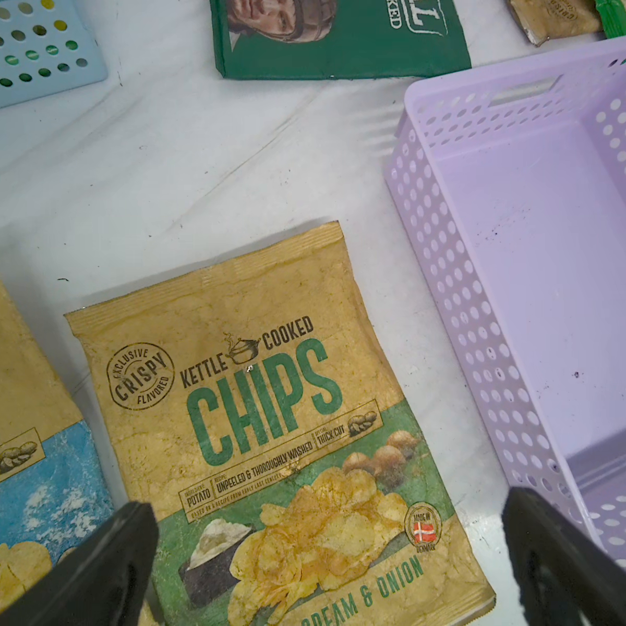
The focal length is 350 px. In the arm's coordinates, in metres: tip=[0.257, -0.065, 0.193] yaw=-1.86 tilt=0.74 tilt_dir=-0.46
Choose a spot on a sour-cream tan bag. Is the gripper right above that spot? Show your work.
Sour-cream tan bag: at (278, 412)
Where the gripper would land: (271, 449)
Offset right in the picture ≈ 0.006 m
Offset up in the picture ≈ 0.024 m
Picture right, in the arm's axes = (cos(yaw), sin(yaw)) = (cos(-1.86), sin(-1.86)) = (-0.285, -0.958)
Picture up, in the arm's axes = (-sin(yaw), cos(yaw)) = (0.958, -0.285)
Move = offset right · picture right + offset up · picture up = 0.006 · (-0.285, -0.958) + 0.024 · (0.958, -0.285) = (0.021, -0.013) m
Target = tip + move = (0.257, -0.065) + (0.021, -0.013) = (0.278, -0.078) m
Length of the move = √(0.021² + (-0.013)²) = 0.025 m
Lined up (within 0.02 m)? 0.025 ≥ 0.02, so no
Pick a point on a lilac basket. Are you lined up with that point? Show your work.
Lilac basket: at (469, 282)
Where the gripper would land: (271, 449)
Offset right in the picture ≈ 0.133 m
Offset up in the picture ≈ 0.104 m
Picture right, in the arm's axes = (cos(yaw), sin(yaw)) = (cos(-1.86), sin(-1.86)) = (-0.285, -0.958)
Picture up, in the arm's axes = (-sin(yaw), cos(yaw)) = (0.958, -0.285)
Move = offset right · picture right + offset up · picture up = 0.133 · (-0.285, -0.958) + 0.104 · (0.958, -0.285) = (0.062, -0.157) m
Target = tip + move = (0.257, -0.065) + (0.062, -0.157) = (0.319, -0.222) m
Length of the move = √(0.062² + (-0.157)²) = 0.169 m
Lined up (within 0.02 m)? 0.169 ≥ 0.02, so no
